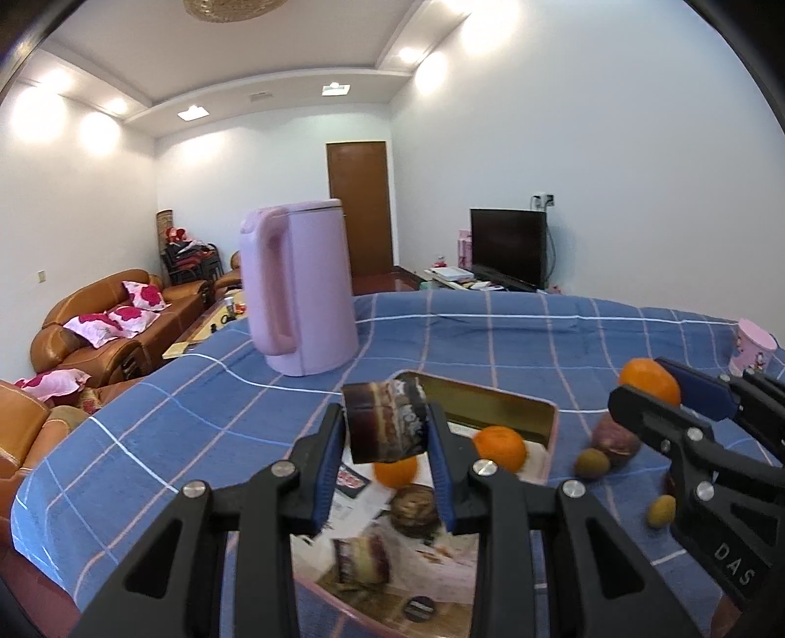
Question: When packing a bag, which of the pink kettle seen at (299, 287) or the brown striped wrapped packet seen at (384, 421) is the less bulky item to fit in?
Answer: the brown striped wrapped packet

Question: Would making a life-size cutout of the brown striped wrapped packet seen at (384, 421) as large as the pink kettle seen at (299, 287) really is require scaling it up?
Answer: yes

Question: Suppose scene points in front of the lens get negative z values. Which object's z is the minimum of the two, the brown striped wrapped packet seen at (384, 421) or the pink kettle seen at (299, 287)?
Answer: the pink kettle

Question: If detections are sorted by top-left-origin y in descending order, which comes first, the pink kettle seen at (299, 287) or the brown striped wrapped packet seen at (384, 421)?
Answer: the brown striped wrapped packet

